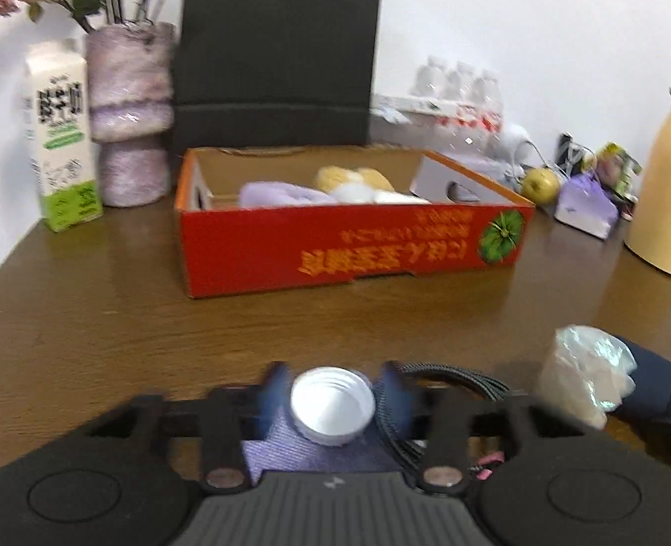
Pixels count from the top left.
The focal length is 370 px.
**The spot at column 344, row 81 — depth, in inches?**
17.1 in.

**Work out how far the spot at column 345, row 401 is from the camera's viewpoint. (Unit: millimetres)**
167 mm.

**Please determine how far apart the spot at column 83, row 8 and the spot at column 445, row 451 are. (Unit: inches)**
20.3 in.

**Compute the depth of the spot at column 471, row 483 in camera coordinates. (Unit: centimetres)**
5.8 cm.

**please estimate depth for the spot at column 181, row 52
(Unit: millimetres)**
361 mm.

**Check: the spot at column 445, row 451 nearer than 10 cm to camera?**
Yes.

